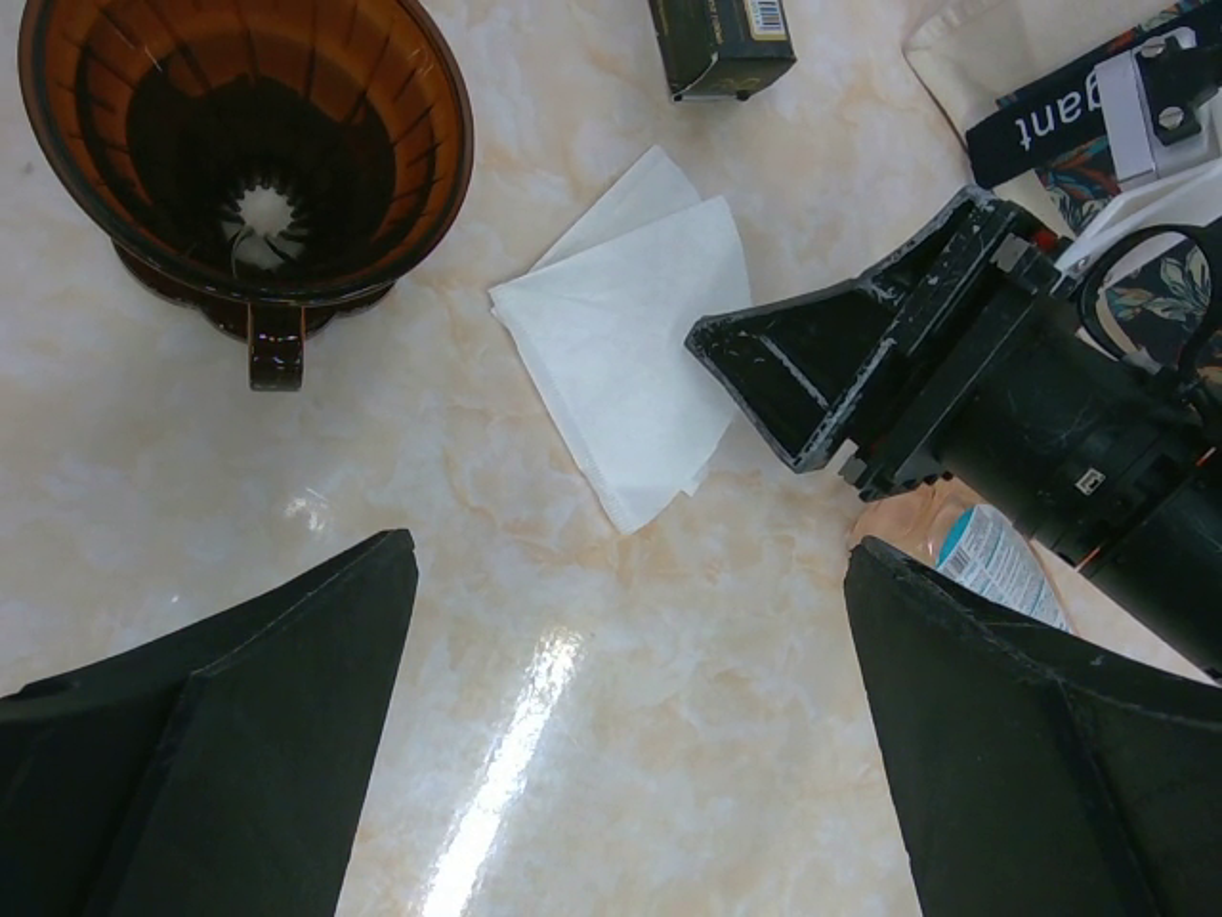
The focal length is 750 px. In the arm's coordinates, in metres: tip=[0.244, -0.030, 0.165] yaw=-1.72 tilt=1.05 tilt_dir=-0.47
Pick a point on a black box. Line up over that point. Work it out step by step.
Black box: pixel (728, 48)
Where the gripper would land: (439, 546)
Gap right in the picture ≈ 0.105 m
Gap up in the picture ≈ 0.205 m
Picture right, in the arm's axes = (cos(yaw), sin(yaw)) = (cos(-1.72), sin(-1.72)) = (-0.149, -0.989)
Picture up, in the arm's axes = (-sin(yaw), cos(yaw)) = (0.989, -0.149)
Move = gap right * picture right + gap up * picture up = 0.105 * (-0.149, -0.989) + 0.205 * (0.989, -0.149) = (0.187, -0.134) m
Goal = tip + move = (0.244, -0.030) + (0.187, -0.134) = (0.431, -0.164) m
Length of the move = sqrt(0.187^2 + (-0.134)^2) = 0.230 m
Lined up to begin with (within 0.02 m)? 0.230 >= 0.02, so no
